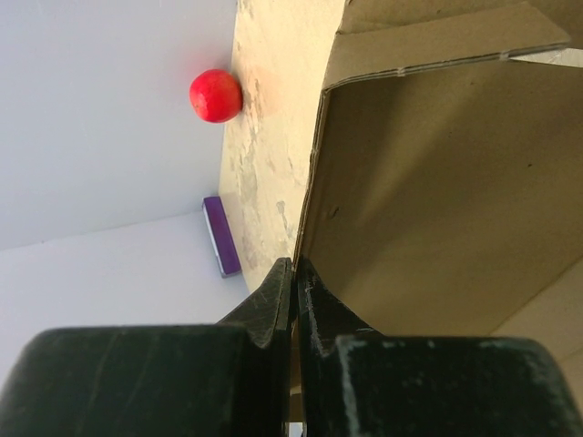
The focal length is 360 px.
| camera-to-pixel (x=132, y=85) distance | 531 mm |
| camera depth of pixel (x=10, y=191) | 615 mm |
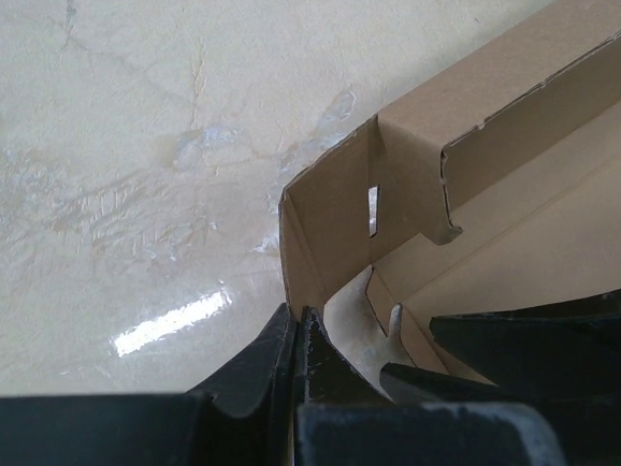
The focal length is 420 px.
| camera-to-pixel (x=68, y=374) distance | 240 mm |
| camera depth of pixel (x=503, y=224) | 243 mm |
